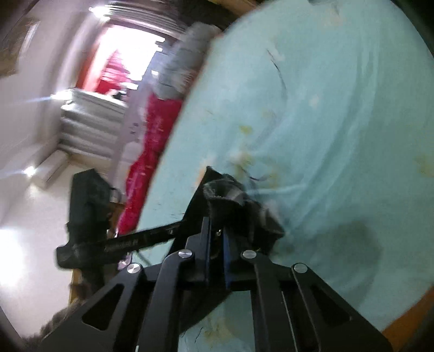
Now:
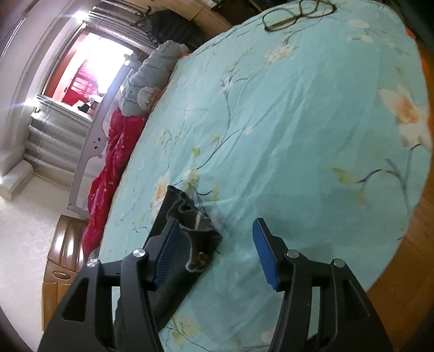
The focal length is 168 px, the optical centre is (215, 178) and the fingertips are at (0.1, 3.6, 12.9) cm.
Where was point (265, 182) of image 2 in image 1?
[341, 167]
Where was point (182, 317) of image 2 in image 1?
[219, 318]
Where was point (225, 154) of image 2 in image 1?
[287, 131]
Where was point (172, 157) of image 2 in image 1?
[216, 138]
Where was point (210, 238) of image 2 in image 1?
[269, 234]
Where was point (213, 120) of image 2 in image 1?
[265, 94]
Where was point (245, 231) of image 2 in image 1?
[314, 230]
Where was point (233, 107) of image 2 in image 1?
[288, 78]
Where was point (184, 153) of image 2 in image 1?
[231, 133]
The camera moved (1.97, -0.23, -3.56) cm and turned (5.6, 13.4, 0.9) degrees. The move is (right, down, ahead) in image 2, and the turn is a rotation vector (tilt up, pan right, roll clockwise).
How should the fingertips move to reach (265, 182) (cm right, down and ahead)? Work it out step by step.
Same point in image 1: (341, 167)
Lens distortion: too large to triangulate
Depth ≈ 14.5 cm
Right of the camera ≈ 4.5 cm
Down from the camera ≈ 0.3 cm
From the fingertips = (right, down, depth) - fingertips = (4.5, 0.3, 14.5) - (0.1, 3.6, 12.9) = (4.4, -3.3, 1.6) cm
Would the fingertips close on that exact spot? no
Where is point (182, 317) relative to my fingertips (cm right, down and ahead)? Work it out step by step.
Same point in image 1: (219, 318)
Lens distortion: large, but it has little effect on this depth
Without the rotation = (219, 318) rotated by (-5.6, -13.4, -0.9) degrees = (180, 352)
Parallax in y = 352 - 317 = 35 px
Pixels from centre = 352 - 178 = 174 px
Depth = (focal length · move down - pixels from centre · move ahead) / parallax = (168 · (-0.23) - 174 · (-3.56)) / 35 = (-38.64 - (-619.44)) / 35 = 580.8 / 35 = 16.6 cm
Right of the camera ≈ -4.5 cm
Down from the camera ≈ 18.9 cm
From the fingertips = (right, down, depth) - fingertips = (-4.5, 18.9, 16.6) - (0.1, 3.6, 12.9) = (-4.6, 15.3, 3.7) cm
Would the fingertips close on that exact spot? no
